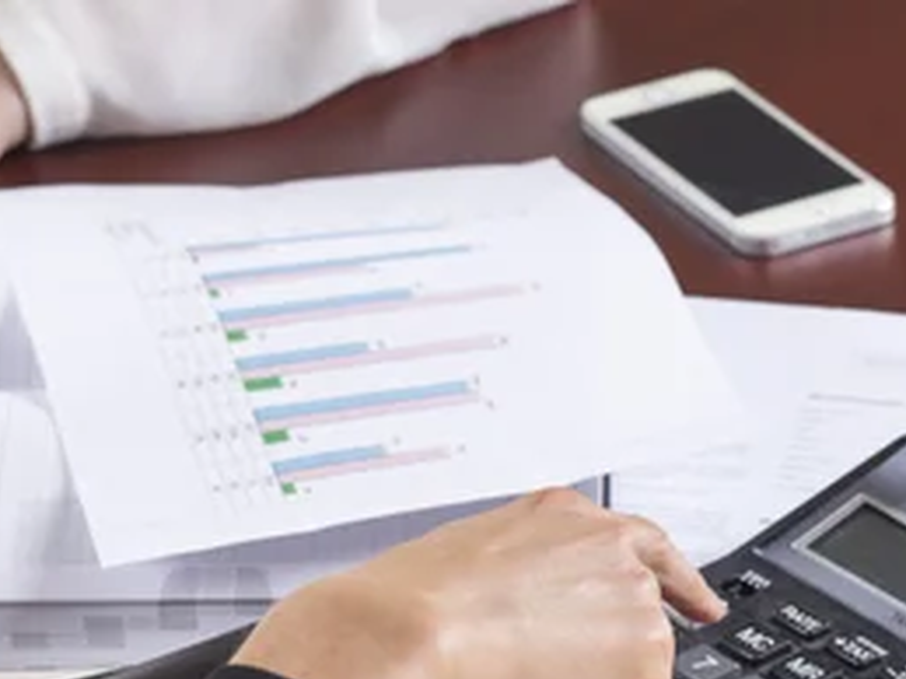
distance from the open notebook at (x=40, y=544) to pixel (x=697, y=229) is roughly 0.3 m
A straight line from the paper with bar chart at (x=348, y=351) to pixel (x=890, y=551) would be 0.2 m long.
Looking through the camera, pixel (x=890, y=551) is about 1.2 m away.
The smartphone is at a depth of 1.4 m.
